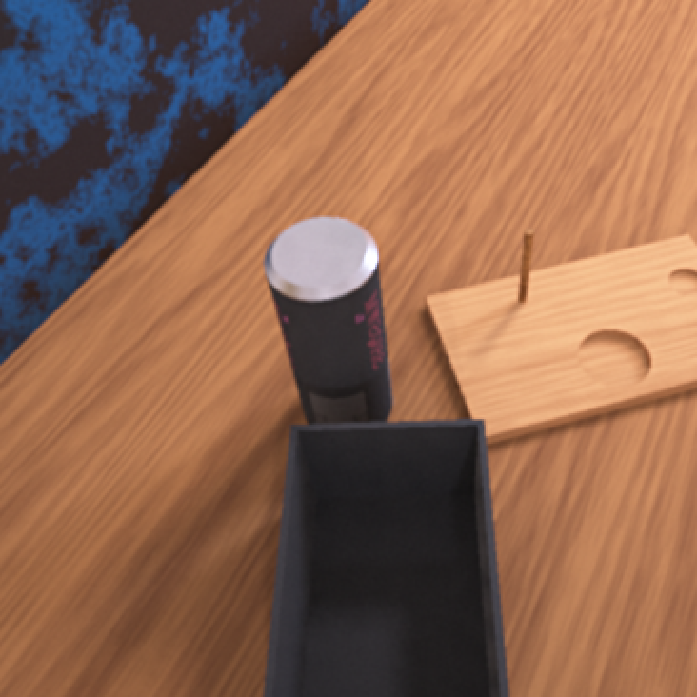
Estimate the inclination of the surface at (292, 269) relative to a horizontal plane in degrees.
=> 1°.
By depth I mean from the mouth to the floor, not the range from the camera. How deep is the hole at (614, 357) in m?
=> 0.006 m.
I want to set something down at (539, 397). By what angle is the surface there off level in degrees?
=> 0°.
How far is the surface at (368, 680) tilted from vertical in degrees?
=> 90°.
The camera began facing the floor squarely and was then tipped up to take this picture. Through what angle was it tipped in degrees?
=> 37°.
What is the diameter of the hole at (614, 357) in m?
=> 0.043 m.
